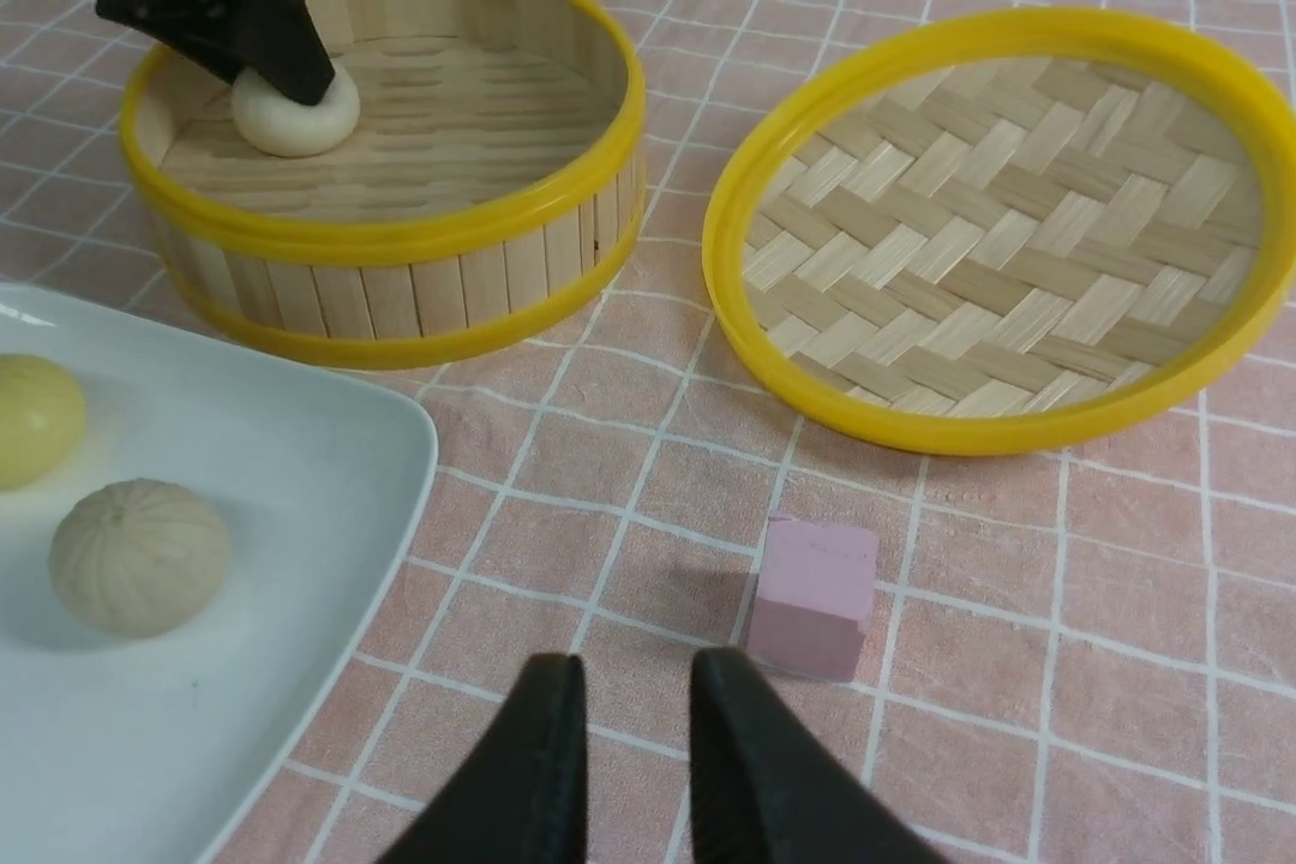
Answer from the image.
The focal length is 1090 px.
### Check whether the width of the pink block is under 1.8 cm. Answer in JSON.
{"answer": false}

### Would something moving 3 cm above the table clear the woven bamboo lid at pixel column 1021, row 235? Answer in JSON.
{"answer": false}

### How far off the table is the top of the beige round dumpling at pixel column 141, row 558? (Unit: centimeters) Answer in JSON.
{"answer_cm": 4.1}

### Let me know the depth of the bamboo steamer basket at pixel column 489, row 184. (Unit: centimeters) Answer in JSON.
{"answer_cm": 48.1}

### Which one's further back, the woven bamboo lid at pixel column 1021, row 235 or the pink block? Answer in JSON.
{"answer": "woven bamboo lid"}

